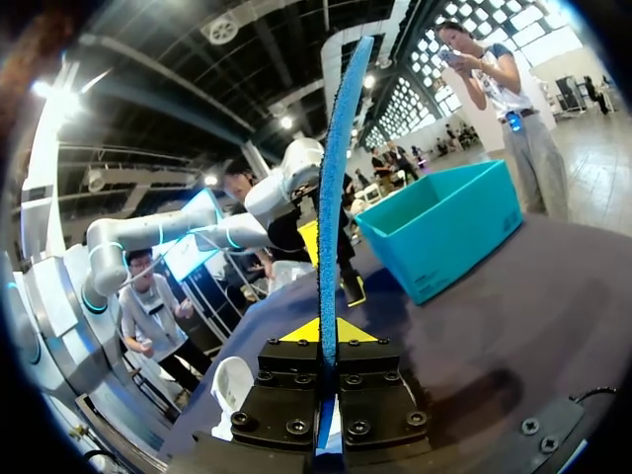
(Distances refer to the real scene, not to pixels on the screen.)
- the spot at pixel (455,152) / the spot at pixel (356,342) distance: 8.15 m
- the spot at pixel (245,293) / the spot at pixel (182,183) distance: 4.60 m
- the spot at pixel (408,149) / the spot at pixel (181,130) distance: 7.42 m
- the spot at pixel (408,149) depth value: 6.74 m
